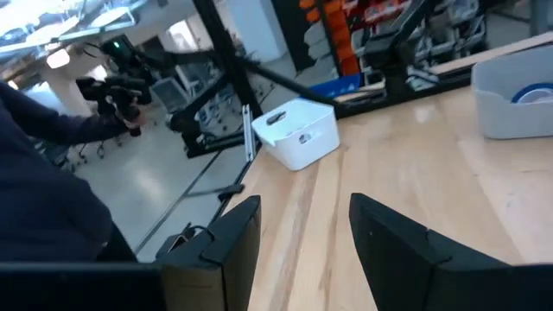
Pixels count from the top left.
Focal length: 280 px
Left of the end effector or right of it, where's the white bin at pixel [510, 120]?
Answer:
right
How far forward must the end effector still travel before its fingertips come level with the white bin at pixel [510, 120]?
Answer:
28.3 cm
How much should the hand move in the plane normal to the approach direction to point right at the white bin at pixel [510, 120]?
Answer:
31.2 cm to the right, 3.1 cm down
